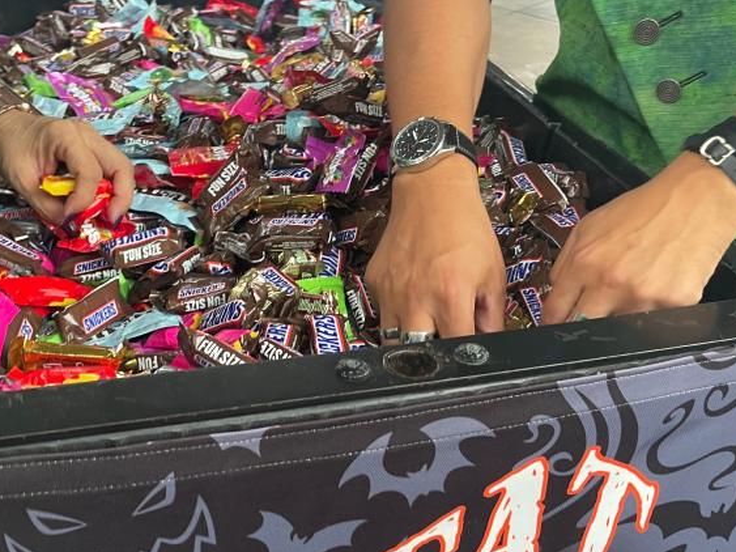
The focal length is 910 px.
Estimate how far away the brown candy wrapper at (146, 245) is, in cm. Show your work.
Edges: (109, 256), (182, 236)
True size ≈ 8.9 cm
Apparent size = √((182 - 109)² + (256 - 236)²) = 76 px
Depth = focal length · true size / apparent size = 910 · 8.9 / 76 = 106.6 cm
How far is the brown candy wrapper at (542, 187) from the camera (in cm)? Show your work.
Edges: (522, 164), (560, 206)
True size ≈ 6.8 cm
Apparent size = √((560 - 522)² + (206 - 164)²) = 57 px
Depth = focal length · true size / apparent size = 910 · 6.8 / 57 = 108.6 cm
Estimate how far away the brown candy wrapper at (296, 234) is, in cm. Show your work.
Edges: (251, 234), (331, 229)
True size ≈ 9.4 cm
Apparent size = √((331 - 251)² + (234 - 229)²) = 80 px
Depth = focal length · true size / apparent size = 910 · 9.4 / 80 = 106.9 cm
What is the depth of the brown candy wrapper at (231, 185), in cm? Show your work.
Edges: (263, 152), (200, 228)
True size ≈ 12.3 cm
Apparent size = √((263 - 200)² + (228 - 152)²) = 99 px
Depth = focal length · true size / apparent size = 910 · 12.3 / 99 = 113.1 cm
